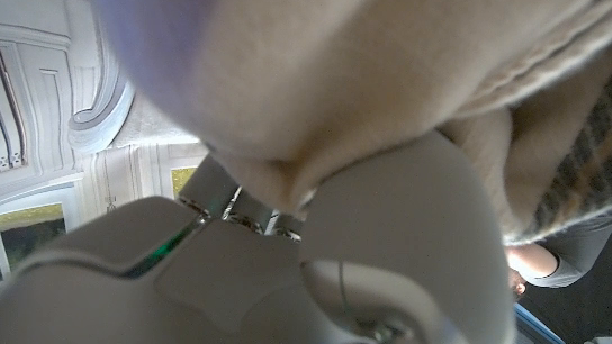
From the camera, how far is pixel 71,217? Roughly 524 mm.
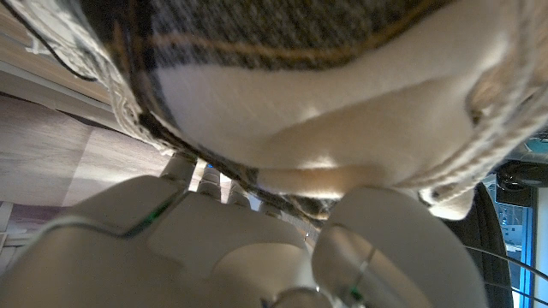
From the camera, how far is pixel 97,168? Roughly 424 mm.
